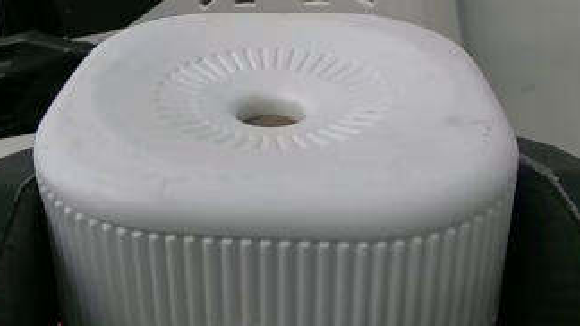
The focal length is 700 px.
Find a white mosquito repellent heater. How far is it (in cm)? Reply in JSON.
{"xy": [280, 190], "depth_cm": 6.8}
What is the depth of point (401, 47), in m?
0.101
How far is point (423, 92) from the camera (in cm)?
8.7
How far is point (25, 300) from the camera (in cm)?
7.4
